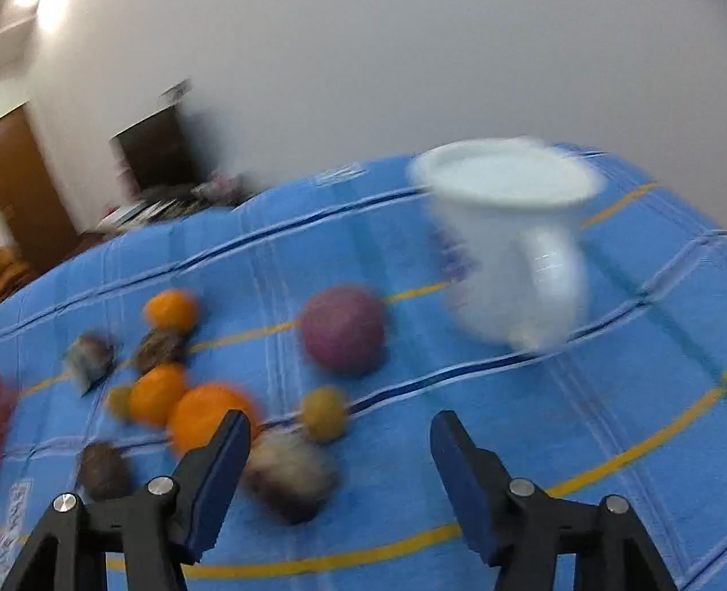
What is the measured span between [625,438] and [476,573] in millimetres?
101

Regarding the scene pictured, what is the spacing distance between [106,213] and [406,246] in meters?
2.644

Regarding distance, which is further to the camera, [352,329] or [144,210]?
[144,210]

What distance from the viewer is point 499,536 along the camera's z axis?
5.9 centimetres

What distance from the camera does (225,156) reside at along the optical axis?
153.5 centimetres

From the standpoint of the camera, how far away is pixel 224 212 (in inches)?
11.34

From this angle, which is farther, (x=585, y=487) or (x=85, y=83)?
(x=85, y=83)

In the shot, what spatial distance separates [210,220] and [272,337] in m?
0.131

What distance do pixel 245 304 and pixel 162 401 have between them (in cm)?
10.5

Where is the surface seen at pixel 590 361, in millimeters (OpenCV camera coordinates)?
(132, 34, 169)

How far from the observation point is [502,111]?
0.898m

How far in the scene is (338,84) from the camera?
3.557ft

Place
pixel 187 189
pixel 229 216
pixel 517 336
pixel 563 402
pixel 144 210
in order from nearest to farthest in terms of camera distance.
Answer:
pixel 563 402, pixel 517 336, pixel 229 216, pixel 187 189, pixel 144 210

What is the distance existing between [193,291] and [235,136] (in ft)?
4.760

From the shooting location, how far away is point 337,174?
0.287 meters

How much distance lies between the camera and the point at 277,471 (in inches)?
4.76

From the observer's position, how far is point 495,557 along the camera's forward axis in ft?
0.184

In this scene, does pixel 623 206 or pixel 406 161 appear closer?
pixel 623 206

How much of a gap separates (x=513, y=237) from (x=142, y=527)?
165 mm

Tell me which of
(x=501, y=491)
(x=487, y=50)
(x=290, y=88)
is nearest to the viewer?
(x=501, y=491)

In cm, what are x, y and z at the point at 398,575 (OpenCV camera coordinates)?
(1.6, 10.6, 10.3)

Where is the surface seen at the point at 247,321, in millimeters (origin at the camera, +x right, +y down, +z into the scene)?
(-85, 18, 249)

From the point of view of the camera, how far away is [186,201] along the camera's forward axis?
156.8 cm
